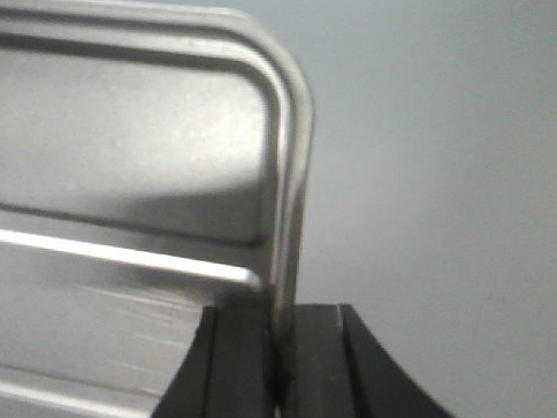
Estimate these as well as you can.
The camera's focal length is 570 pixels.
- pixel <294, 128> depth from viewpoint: 117mm.
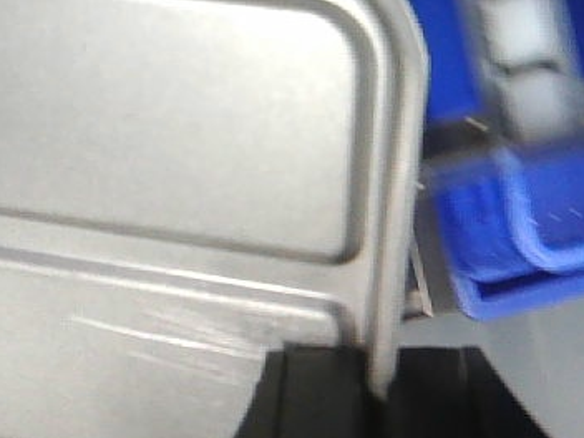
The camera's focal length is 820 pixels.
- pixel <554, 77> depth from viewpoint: 324mm.
